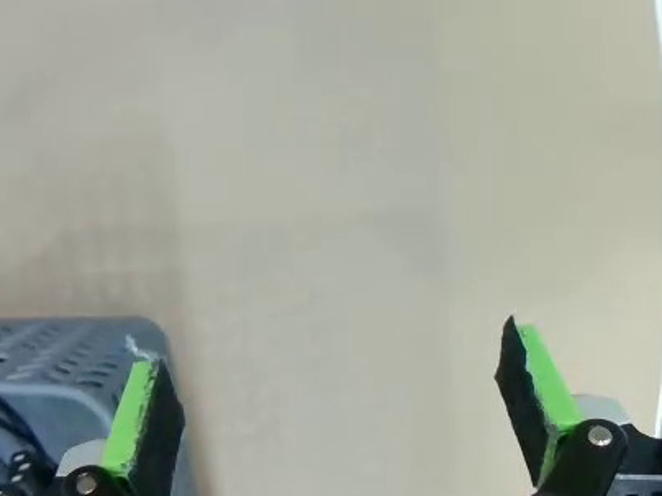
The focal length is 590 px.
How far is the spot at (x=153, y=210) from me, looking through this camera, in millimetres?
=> About 321 millimetres.
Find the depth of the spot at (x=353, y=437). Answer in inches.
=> About 13.9 inches.
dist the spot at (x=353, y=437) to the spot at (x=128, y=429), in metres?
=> About 0.257 metres.
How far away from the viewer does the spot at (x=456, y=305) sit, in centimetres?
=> About 33.9 centimetres.
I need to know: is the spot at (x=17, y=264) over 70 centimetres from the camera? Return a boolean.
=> False
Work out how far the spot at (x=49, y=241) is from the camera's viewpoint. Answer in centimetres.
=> About 32.1 centimetres.
